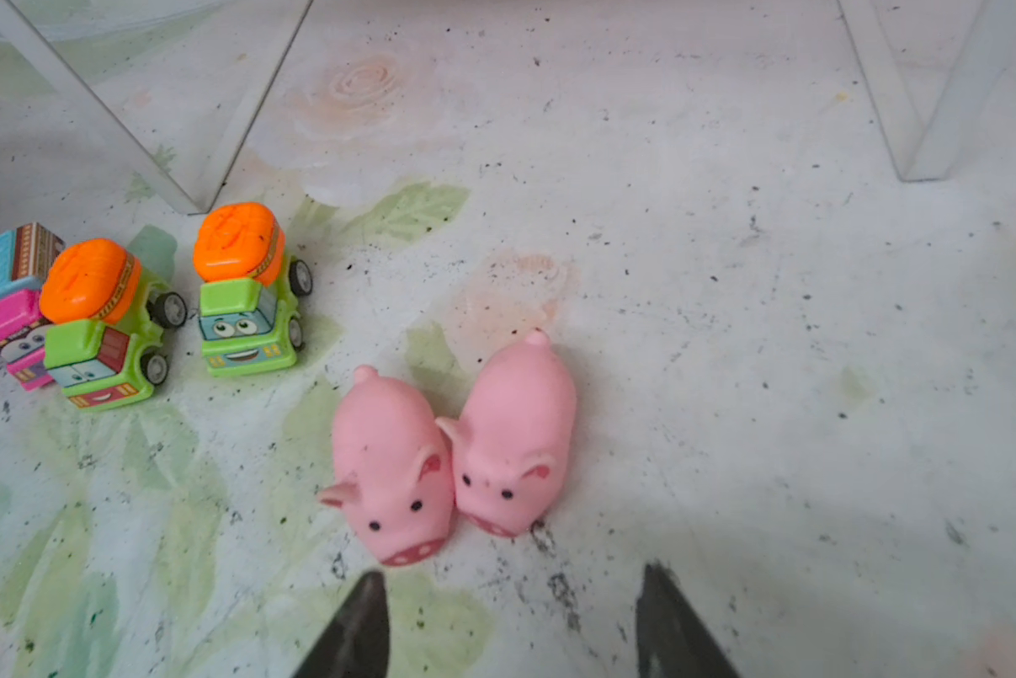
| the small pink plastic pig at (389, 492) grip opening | 3.3 cm |
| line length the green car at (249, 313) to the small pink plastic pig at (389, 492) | 7.6 cm |
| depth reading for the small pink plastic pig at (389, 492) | 14.5 cm |
